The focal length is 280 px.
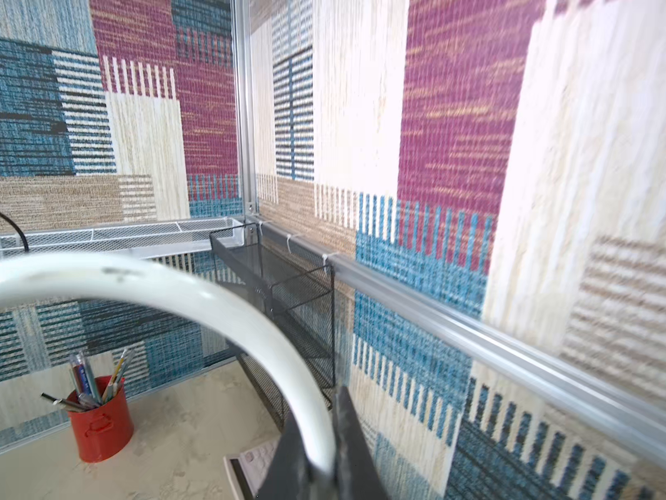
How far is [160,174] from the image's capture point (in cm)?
65.0

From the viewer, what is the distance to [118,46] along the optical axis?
546 mm

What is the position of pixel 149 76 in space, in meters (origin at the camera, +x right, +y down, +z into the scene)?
(-0.400, -0.353, 0.590)

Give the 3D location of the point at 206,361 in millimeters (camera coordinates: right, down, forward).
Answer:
(-390, 317, 848)

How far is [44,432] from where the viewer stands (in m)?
0.603

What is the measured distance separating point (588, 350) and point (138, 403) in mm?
849

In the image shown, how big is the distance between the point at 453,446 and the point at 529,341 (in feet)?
0.641

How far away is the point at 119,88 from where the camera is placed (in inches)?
22.21

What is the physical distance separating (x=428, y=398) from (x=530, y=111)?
0.362 m

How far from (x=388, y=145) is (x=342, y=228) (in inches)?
6.41

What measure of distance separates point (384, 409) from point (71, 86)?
32.17 inches

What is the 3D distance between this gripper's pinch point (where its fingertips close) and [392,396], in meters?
0.440

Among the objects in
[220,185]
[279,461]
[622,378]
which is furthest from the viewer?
[220,185]

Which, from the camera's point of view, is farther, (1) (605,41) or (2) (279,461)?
(1) (605,41)

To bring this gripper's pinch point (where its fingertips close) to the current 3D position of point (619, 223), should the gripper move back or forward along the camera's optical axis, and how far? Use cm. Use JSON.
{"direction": "forward", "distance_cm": 13.8}

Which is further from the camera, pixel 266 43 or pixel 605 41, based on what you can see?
pixel 266 43

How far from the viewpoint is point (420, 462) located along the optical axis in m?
0.452

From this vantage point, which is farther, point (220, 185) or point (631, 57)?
point (220, 185)

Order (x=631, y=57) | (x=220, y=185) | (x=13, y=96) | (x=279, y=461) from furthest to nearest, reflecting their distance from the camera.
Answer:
(x=220, y=185) → (x=13, y=96) → (x=631, y=57) → (x=279, y=461)

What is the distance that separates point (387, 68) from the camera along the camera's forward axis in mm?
365

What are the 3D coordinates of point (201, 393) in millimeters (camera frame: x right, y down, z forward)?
(-335, 339, 700)

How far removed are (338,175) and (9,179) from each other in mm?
618

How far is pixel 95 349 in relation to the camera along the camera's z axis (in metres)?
0.658

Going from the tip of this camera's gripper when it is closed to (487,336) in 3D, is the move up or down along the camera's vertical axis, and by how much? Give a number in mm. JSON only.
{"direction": "down", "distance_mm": 36}

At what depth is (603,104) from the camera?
0.225 meters

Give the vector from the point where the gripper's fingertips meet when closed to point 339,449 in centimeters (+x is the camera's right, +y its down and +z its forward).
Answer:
(0.5, -0.3, -2.4)

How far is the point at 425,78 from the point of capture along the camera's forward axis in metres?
0.328
